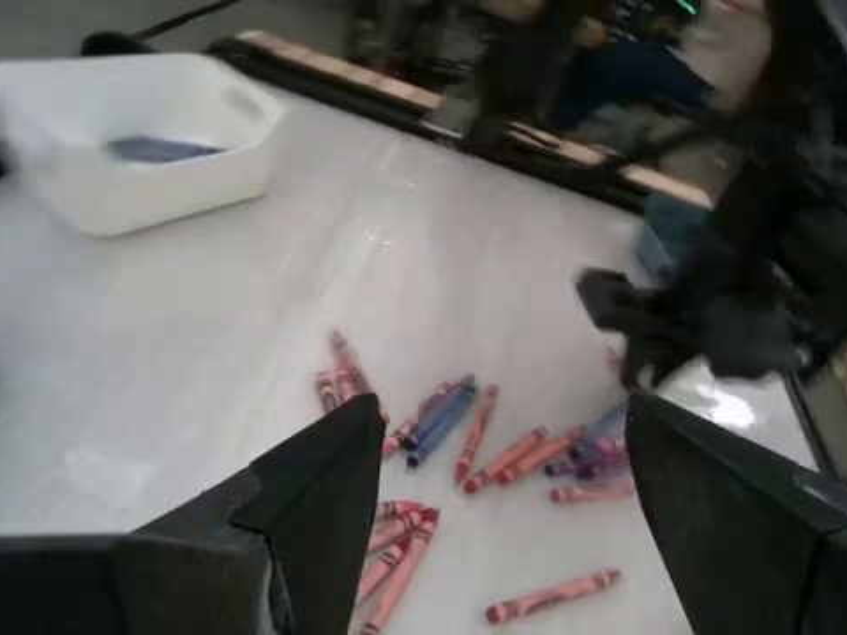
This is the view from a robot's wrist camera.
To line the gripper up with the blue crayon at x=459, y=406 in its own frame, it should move 0.5cm left and 14.3cm down.
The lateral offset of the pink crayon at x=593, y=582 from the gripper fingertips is 7.4cm right.
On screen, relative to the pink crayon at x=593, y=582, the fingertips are higher.
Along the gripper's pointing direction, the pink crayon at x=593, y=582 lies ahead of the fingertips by 17.0cm.
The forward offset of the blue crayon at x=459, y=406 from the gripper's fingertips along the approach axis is 27.4cm.
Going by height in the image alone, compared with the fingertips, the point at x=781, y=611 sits lower.
